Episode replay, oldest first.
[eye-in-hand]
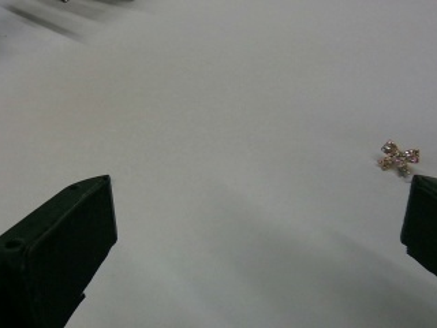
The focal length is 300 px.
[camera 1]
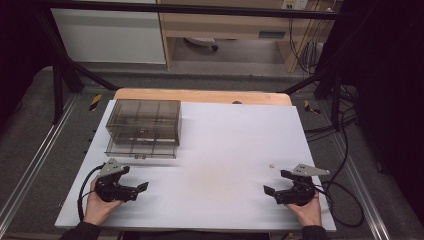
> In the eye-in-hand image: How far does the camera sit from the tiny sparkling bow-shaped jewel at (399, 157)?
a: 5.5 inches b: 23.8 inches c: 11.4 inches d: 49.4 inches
a
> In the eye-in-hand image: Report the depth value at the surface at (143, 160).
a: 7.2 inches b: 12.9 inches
a
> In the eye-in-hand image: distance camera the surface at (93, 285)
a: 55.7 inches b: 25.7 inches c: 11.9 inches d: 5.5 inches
d
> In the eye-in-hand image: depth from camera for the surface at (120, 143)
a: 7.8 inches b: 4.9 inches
a
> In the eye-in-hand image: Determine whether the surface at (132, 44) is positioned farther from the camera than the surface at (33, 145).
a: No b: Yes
b
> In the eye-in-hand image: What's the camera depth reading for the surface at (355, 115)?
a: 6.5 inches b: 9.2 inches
a
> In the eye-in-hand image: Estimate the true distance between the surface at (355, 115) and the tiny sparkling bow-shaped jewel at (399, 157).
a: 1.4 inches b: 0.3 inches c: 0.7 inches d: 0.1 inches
a
